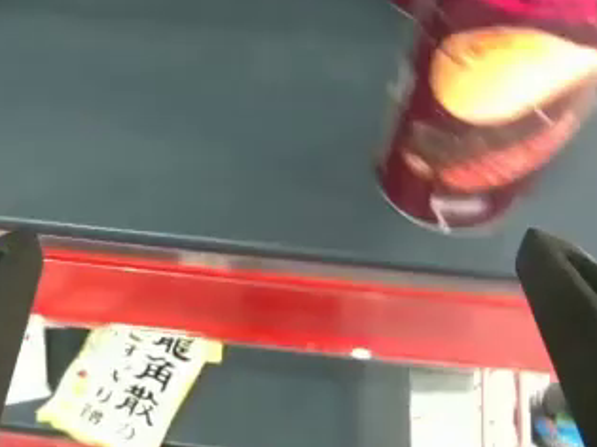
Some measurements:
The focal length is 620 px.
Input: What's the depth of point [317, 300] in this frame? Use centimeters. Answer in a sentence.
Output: Measured from the camera, point [317, 300] is 25.4 centimeters away.
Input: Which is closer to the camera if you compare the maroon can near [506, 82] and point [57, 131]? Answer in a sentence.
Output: Between the maroon can near [506, 82] and point [57, 131], the one closer to the camera is the maroon can near [506, 82].
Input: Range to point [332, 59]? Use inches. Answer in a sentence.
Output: Relative to the camera, point [332, 59] sits at a depth of 12.3 inches.
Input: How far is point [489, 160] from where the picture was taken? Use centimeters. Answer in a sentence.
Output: The camera is separated from point [489, 160] by 23.0 centimeters.
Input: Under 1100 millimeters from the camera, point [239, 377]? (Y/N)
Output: Y
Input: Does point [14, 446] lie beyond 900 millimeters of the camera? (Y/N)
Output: N
